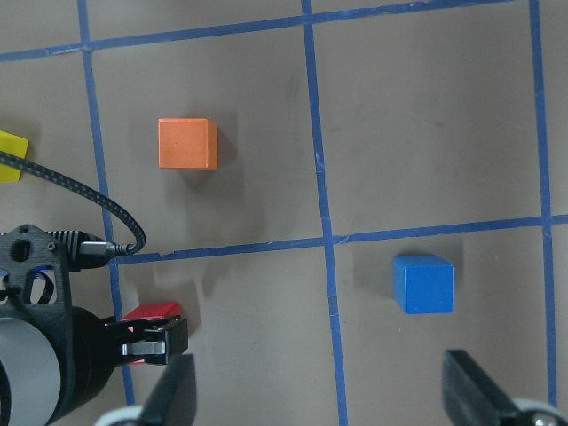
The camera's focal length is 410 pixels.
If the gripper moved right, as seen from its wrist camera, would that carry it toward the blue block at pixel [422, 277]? yes
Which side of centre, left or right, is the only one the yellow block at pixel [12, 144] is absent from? right
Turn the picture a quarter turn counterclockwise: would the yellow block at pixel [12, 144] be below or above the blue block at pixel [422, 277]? below
